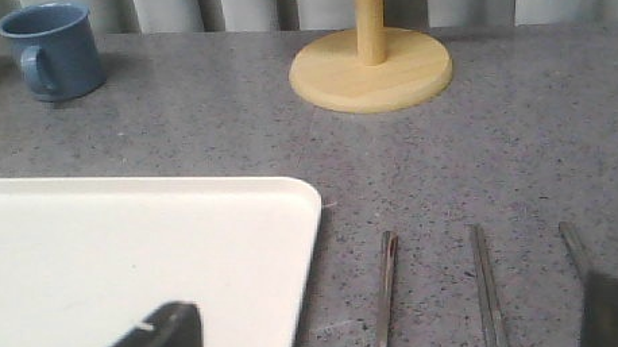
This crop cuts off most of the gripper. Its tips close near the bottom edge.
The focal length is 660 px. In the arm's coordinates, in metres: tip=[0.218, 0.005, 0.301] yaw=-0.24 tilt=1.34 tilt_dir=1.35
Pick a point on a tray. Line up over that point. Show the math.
Tray: pixel (118, 258)
Going straight down, the gripper lands: below the image
Gap right in the image ≈ -0.188 m
Gap up in the image ≈ 0.234 m
Image right, in the arm's axes = (cos(yaw), sin(yaw)) = (cos(-0.24), sin(-0.24)) = (0.971, -0.238)
Image up, in the arm's axes = (-sin(yaw), cos(yaw)) = (0.238, 0.971)
Move = gap right × image right + gap up × image up = -0.188 × (0.971, -0.238) + 0.234 × (0.238, 0.971) = (-0.127, 0.272) m
Target = tip + move = (0.218, 0.005) + (-0.127, 0.272) = (0.091, 0.277) m
Length of the move = √((-0.127)² + 0.272²) = 0.300 m
Lined up before moving (within 0.02 m)? 0.300 ≥ 0.02, so no
